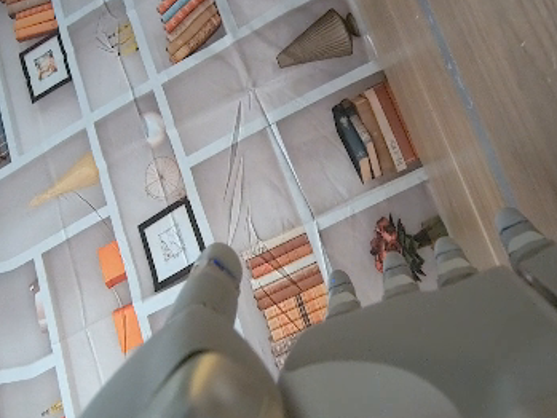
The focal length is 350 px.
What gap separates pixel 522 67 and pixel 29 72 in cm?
83.8

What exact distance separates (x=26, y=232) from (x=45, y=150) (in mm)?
136

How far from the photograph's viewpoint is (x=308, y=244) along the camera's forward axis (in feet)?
1.731

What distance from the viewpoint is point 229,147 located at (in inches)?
22.87

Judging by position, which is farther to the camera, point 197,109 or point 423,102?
point 197,109

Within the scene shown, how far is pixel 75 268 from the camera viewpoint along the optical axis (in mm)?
642

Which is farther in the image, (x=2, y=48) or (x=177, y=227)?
(x=2, y=48)

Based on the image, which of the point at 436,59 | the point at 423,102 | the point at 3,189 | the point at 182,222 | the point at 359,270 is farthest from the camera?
the point at 3,189

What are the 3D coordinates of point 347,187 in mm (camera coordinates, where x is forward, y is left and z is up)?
(522, -105, 30)

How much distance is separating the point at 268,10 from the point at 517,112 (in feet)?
1.635

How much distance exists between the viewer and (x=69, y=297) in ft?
2.094

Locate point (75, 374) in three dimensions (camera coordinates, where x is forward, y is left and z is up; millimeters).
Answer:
(615, 317, -241)

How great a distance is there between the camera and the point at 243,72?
58.9 centimetres

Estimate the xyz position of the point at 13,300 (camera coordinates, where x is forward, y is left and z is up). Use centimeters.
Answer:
(67.5, 44.9, -14.4)

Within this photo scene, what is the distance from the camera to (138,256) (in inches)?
23.90

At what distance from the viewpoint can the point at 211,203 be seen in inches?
22.78

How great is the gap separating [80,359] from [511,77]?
26.85 inches

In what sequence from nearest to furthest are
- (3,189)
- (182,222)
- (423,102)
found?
(423,102)
(182,222)
(3,189)

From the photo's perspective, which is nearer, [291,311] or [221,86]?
[291,311]

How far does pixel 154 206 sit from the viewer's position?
0.609 metres

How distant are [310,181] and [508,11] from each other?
1.263 ft

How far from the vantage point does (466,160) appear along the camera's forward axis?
30.0 centimetres

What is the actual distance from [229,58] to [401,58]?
0.311 meters
